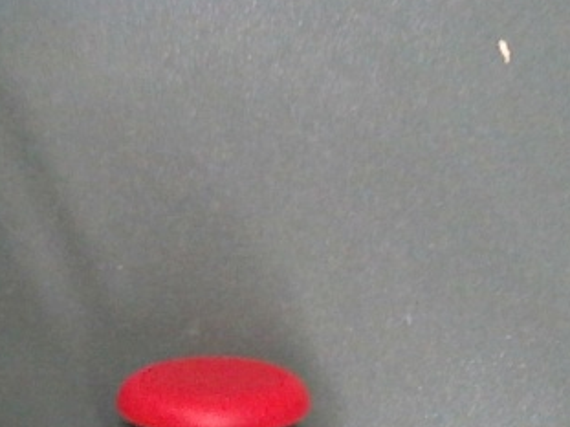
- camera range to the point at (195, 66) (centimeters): 16.0
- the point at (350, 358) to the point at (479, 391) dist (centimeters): 3.1
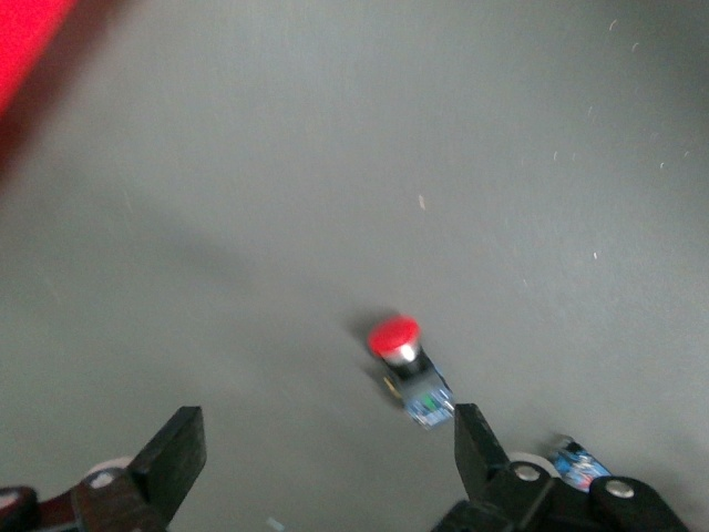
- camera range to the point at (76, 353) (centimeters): 31.8
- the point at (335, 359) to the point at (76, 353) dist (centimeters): 19.3
